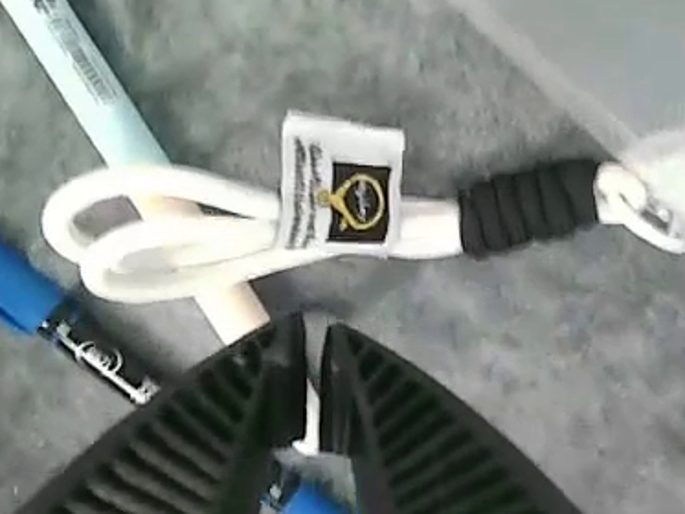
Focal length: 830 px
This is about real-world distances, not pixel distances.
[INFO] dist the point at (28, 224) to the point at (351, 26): 100 mm
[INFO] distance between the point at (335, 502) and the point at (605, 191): 109 mm
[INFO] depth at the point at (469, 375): 213 mm
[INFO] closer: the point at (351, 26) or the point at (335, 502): The point at (351, 26)
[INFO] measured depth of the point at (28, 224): 222 mm
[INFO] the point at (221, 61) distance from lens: 202 mm
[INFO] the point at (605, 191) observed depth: 186 mm
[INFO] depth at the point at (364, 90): 198 mm
